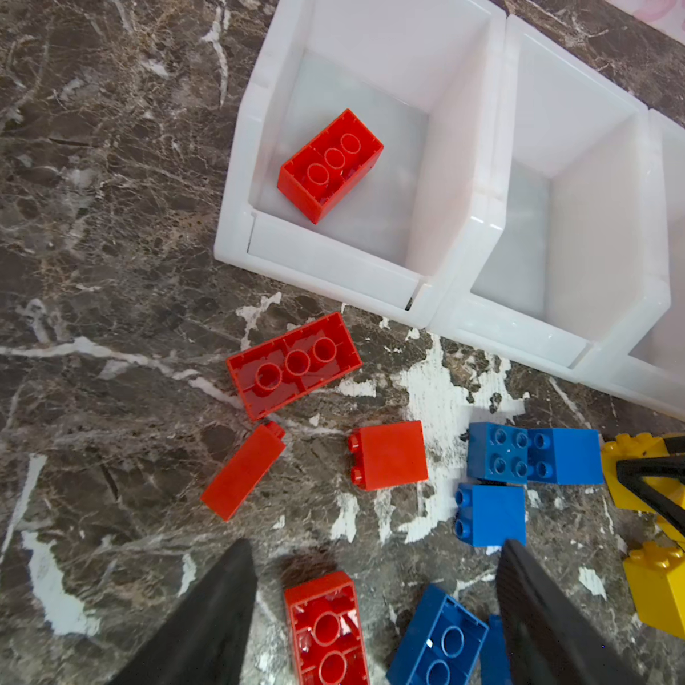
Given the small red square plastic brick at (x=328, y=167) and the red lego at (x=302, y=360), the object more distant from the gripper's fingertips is the small red square plastic brick.
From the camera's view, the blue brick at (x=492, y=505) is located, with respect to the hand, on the right.
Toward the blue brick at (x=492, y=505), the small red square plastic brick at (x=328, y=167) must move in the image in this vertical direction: down.
